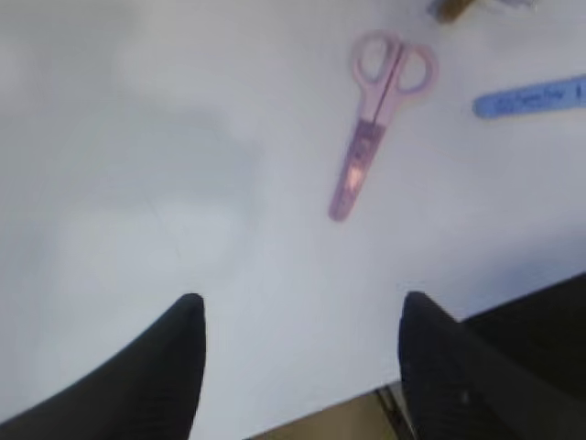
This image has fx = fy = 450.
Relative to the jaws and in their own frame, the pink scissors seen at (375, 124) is 48 mm right, 21 mm up and 186 mm forward.
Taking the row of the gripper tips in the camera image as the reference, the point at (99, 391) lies below it.
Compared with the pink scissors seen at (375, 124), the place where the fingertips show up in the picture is lower.
